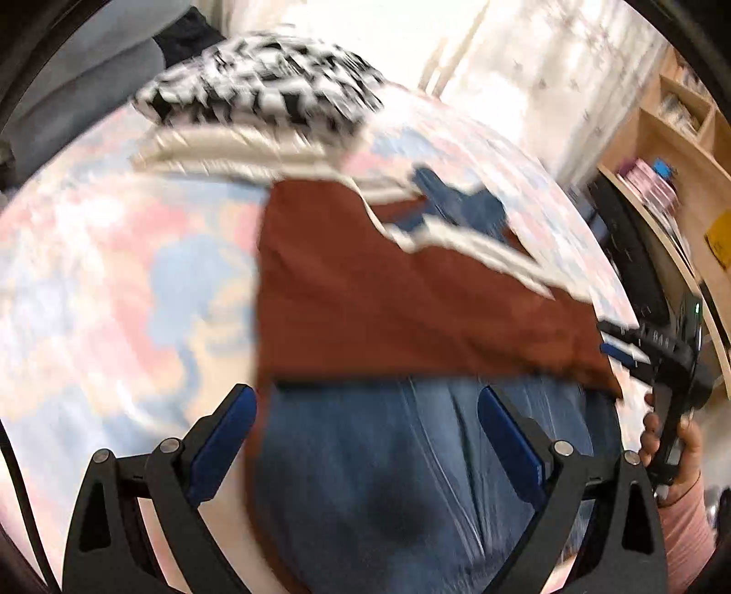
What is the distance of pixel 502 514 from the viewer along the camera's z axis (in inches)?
5.45

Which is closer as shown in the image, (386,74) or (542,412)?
(542,412)

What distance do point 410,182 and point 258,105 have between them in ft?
0.795

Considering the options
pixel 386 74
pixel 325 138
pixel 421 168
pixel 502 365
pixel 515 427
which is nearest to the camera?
pixel 515 427

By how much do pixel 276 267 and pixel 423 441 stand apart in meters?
0.172

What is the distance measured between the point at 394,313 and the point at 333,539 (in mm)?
166

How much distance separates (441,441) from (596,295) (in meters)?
0.592

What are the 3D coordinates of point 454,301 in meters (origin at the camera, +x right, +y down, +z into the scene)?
(0.084, -0.008, 0.252)

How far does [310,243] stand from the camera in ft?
0.829

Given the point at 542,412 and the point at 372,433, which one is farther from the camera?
the point at 542,412

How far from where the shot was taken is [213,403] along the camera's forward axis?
16.1 centimetres

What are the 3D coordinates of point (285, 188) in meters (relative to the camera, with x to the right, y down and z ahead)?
(-0.087, -0.135, 0.283)

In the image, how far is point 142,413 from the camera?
13.5cm

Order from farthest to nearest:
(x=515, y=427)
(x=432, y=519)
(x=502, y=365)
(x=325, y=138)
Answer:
(x=325, y=138), (x=502, y=365), (x=432, y=519), (x=515, y=427)

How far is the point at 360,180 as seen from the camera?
37.4 centimetres

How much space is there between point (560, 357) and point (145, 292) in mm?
428

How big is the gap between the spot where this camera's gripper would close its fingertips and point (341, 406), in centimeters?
4.1

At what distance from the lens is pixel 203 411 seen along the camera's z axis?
0.155 m

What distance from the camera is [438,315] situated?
233 millimetres

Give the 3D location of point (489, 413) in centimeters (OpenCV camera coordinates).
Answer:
(4.6, 3.8, 9.2)

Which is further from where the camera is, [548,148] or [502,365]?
[548,148]

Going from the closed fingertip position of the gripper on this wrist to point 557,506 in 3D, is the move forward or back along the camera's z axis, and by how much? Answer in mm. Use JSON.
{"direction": "back", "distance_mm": 90}

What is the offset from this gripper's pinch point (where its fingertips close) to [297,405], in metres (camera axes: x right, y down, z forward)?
(-0.039, 0.021, 0.025)

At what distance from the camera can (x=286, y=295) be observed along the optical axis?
0.207 m

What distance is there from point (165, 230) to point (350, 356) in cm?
22.0

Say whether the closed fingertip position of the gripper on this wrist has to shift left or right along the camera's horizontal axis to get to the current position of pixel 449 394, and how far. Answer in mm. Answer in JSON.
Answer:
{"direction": "right", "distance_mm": 60}

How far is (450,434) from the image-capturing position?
0.167 m
